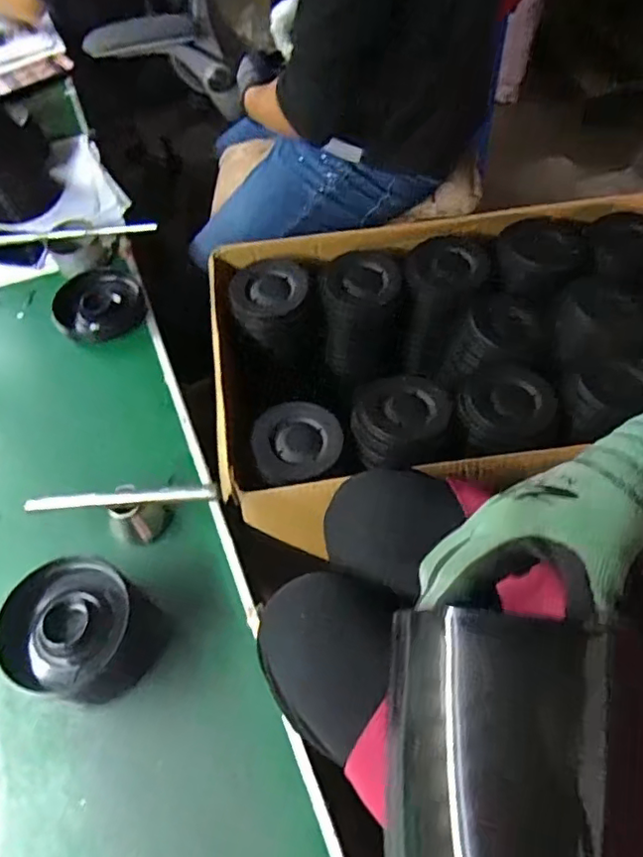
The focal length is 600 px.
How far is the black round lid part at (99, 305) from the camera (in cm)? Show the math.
Opposite edges: (51, 305), (146, 305)
Real size ≈ 13.3 cm
Size in pixels = 146 - 51 = 95 px
Distance = focal length × real size / size in pixels = 600 × 13.3 / 95 = 84.0 cm
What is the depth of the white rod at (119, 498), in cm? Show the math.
Opposite edges: (23, 506), (217, 493)
Real size ≈ 20.4 cm
Size in pixels = √((217 - 23)² + (506 - 493)²) = 194 px
Distance = focal length × real size / size in pixels = 600 × 20.4 / 194 = 63.1 cm
